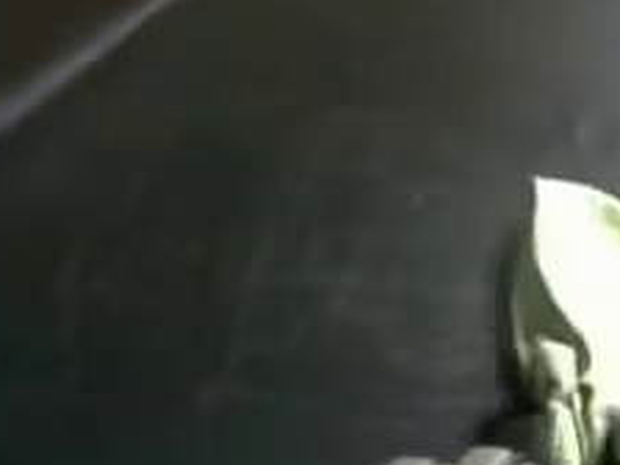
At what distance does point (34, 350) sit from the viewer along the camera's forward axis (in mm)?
250

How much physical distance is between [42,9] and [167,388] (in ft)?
0.832

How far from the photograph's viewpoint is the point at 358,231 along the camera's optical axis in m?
0.296

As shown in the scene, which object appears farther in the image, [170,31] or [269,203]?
[170,31]

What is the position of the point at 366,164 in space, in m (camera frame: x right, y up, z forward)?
(0.021, 0.024, 0.332)

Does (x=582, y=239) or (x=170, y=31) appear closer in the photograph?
(x=582, y=239)

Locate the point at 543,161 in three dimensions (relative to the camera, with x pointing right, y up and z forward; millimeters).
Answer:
(88, 27, 334)

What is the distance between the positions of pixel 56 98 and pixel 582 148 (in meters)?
0.198

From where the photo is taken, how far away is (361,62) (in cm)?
40.2

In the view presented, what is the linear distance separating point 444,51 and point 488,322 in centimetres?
19.3

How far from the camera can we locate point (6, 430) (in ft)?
0.748

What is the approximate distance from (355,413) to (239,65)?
0.679ft

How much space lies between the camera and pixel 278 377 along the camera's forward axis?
24.1 centimetres

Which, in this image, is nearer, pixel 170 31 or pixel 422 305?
pixel 422 305

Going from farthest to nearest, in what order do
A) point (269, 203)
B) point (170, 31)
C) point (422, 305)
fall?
point (170, 31) → point (269, 203) → point (422, 305)

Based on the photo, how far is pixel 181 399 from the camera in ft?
0.771

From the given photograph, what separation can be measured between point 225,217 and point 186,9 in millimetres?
175

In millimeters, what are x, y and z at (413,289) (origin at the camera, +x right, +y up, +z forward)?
(31, -17, 271)

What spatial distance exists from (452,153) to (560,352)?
11.0cm

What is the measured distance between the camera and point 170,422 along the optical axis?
0.751 feet

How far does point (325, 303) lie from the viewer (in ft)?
0.870

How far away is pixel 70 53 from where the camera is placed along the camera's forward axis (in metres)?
0.399

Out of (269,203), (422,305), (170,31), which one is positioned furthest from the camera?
(170,31)
